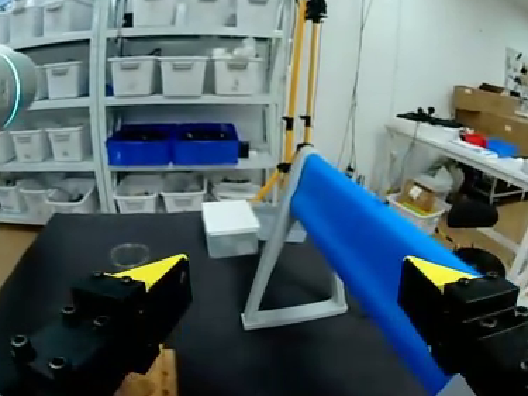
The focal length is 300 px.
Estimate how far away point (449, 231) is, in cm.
217.5
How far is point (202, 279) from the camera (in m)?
0.479
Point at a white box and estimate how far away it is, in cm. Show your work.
Location: (230, 221)
Edge pixels: (206, 230), (258, 227)
Size in pixels = √((258 − 206)² + (230 − 227)²) = 52 px
Physical size ≈ 10.0 cm
Depth = focal length × physical size / size in pixels = 300 × 10.0 / 52 = 57.7 cm
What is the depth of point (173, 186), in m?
2.038
